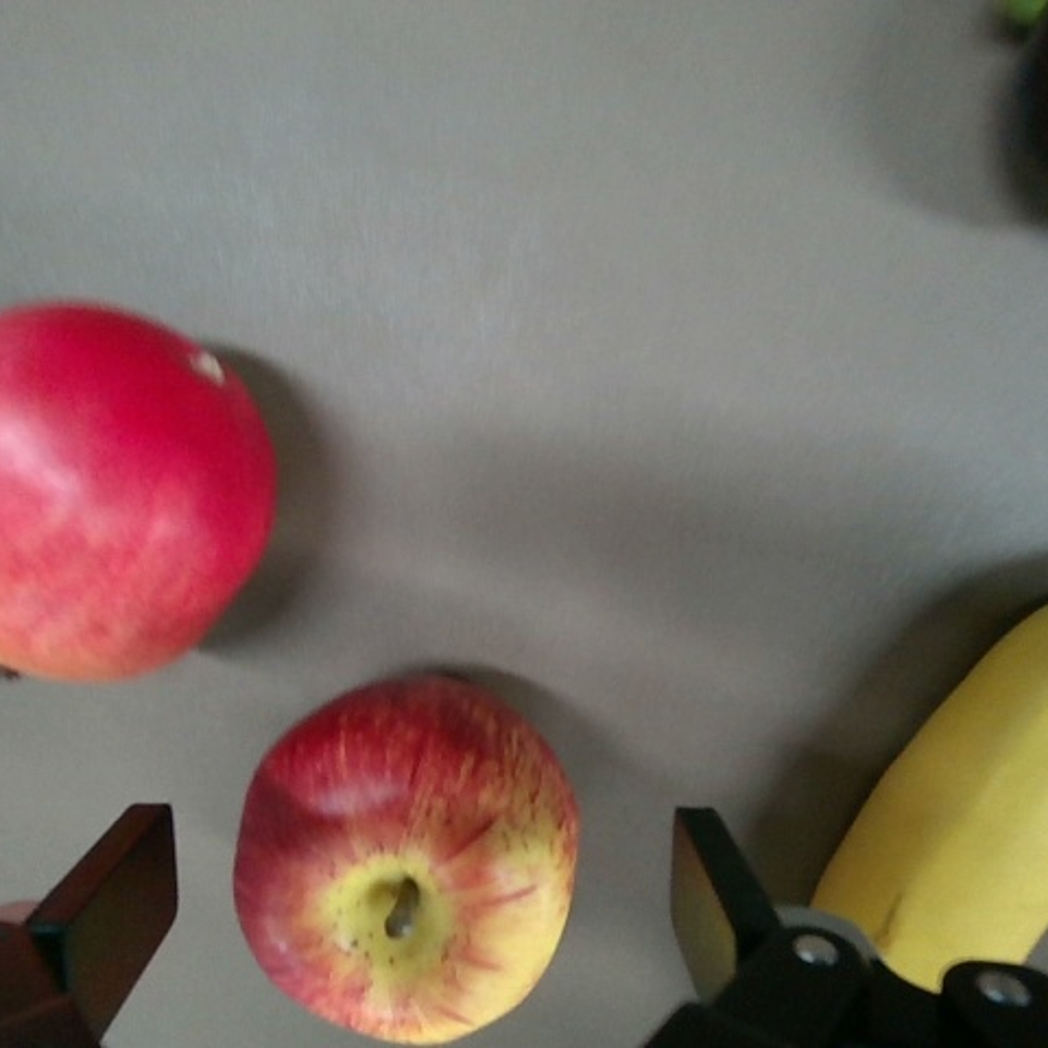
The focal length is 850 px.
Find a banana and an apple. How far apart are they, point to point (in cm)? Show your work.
Banana: pixel (1040, 758), depth: about 17.0 cm
Apple: pixel (405, 874), depth: about 16.1 cm
Gap across the image: about 13.0 cm
Depth gap = 17.0 - 16.1 = 0.9 cm
Total distance = sqrt(gap across the image^2 + depth gap^2) = sqrt(13.0^2 + 0.9^2) = 13.0 cm
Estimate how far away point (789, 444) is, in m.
0.20
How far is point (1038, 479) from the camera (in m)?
0.20
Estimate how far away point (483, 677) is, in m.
0.22
